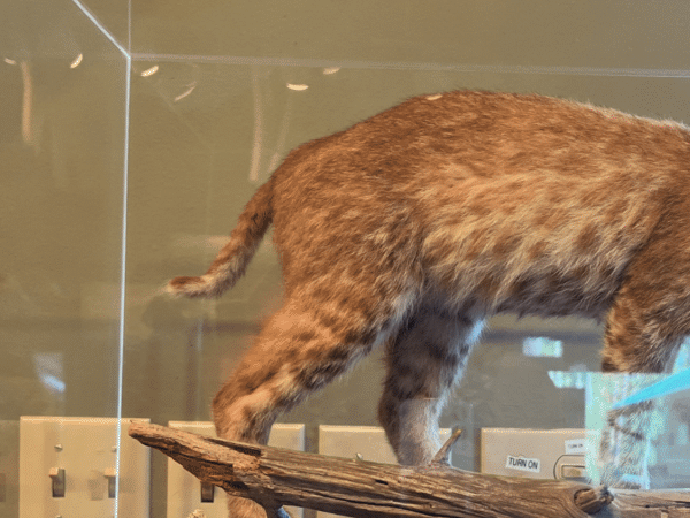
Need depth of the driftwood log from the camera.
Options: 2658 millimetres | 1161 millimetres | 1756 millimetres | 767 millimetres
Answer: 767 millimetres
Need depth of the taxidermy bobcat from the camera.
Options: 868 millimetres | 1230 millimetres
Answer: 868 millimetres
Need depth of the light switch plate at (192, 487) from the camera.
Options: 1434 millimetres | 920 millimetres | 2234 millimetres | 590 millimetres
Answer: 920 millimetres
